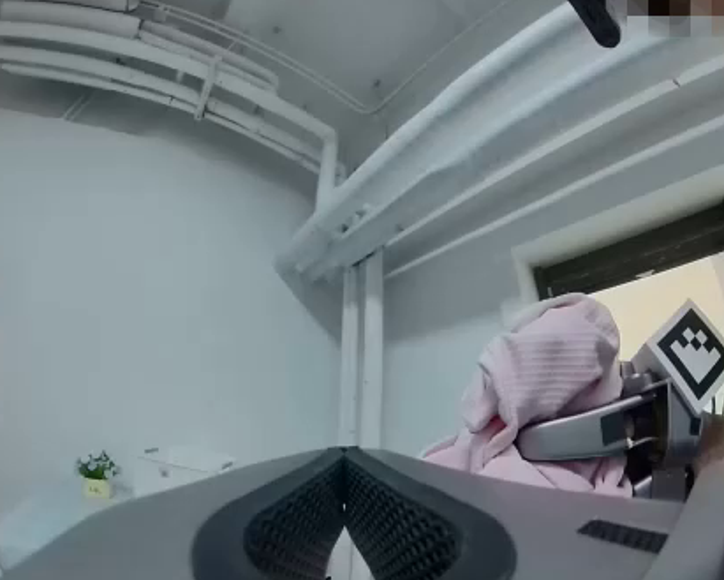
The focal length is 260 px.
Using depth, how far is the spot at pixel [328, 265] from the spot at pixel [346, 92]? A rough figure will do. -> 51 in
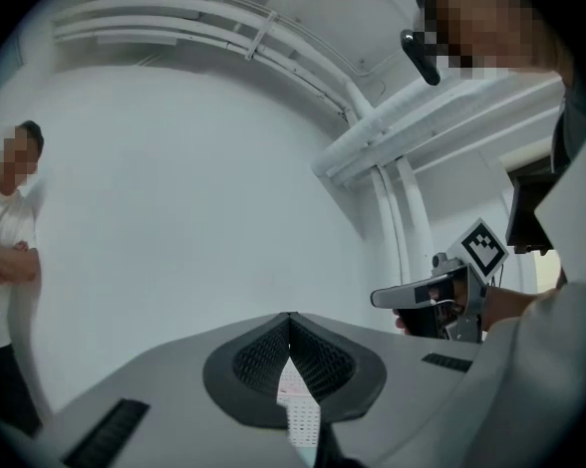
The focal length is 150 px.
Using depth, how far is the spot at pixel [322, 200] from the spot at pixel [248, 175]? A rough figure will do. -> 21 in
